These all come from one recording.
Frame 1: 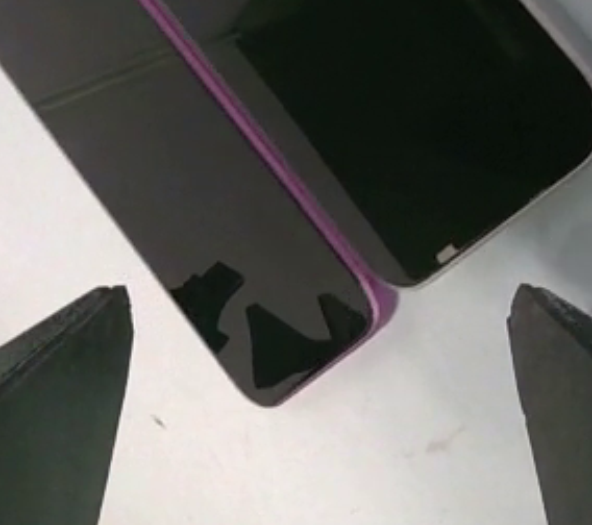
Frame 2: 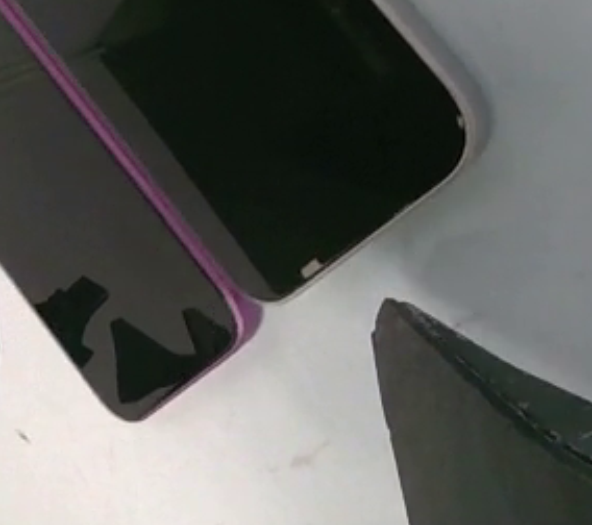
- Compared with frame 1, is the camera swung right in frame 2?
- yes
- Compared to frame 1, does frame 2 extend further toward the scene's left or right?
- right
